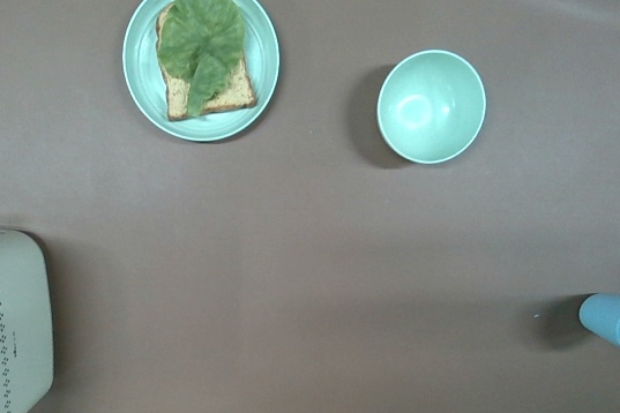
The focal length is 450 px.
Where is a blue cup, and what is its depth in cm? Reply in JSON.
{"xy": [600, 309], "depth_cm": 60.7}
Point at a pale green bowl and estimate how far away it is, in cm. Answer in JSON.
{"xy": [431, 109], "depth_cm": 58.9}
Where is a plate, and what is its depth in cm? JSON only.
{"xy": [147, 85], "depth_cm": 57.8}
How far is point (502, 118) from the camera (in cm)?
60.6
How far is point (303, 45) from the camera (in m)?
0.585
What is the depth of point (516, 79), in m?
0.597
